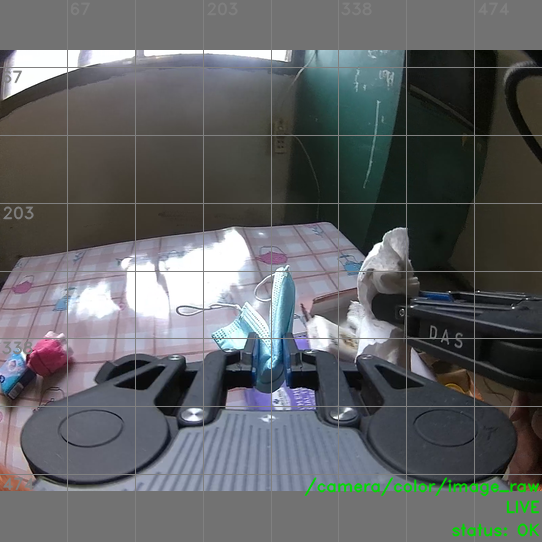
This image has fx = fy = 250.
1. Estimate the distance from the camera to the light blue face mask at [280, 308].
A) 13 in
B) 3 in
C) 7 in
C
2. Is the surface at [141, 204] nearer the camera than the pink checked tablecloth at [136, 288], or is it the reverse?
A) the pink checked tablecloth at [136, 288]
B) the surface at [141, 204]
A
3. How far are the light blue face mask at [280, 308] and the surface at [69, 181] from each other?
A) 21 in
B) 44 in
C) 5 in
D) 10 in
B
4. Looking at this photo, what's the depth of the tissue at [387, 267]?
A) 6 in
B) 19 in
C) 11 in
A
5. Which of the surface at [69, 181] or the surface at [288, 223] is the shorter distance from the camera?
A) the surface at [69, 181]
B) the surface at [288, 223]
A
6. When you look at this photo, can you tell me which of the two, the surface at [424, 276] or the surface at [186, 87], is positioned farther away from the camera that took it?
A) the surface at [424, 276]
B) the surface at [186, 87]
A
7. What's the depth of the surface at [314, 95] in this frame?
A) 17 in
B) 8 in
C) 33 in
C
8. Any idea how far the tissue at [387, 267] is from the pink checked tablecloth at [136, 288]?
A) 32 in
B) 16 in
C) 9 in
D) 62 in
B
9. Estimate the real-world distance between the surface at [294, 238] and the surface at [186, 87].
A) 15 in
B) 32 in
B
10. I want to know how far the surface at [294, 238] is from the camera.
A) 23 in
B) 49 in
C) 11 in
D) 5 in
A
